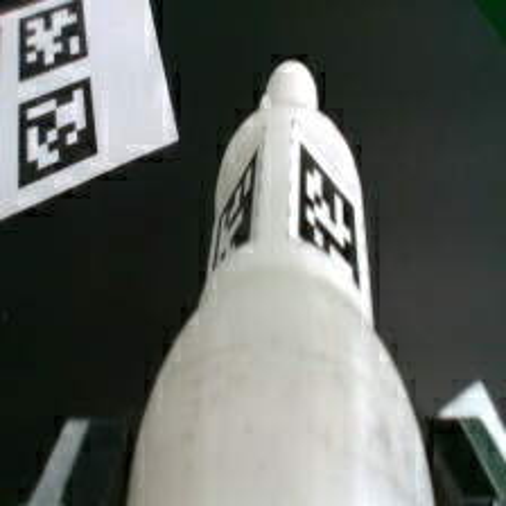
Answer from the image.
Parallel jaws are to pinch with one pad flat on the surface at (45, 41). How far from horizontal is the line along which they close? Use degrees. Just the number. 90
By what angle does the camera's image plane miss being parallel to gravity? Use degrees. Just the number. 54
